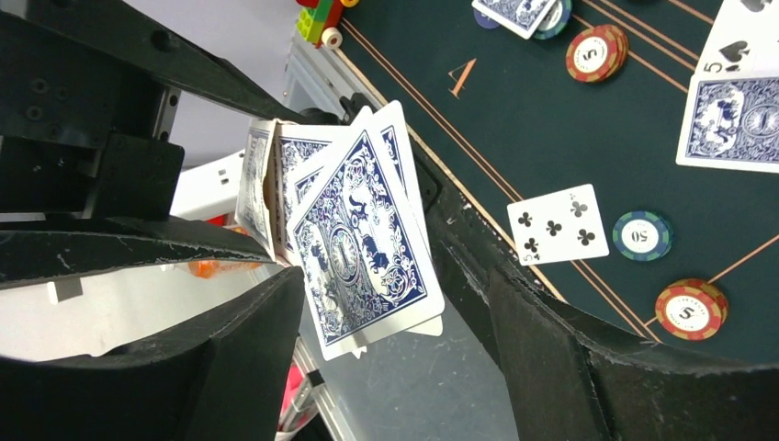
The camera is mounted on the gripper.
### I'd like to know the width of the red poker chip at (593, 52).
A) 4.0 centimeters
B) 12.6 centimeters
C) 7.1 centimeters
A

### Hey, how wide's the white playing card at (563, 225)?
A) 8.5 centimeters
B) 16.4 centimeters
A

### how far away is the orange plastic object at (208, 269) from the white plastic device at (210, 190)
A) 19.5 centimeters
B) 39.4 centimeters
B

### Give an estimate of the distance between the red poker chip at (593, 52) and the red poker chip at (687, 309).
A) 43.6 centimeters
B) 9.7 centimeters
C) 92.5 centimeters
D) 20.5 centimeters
D

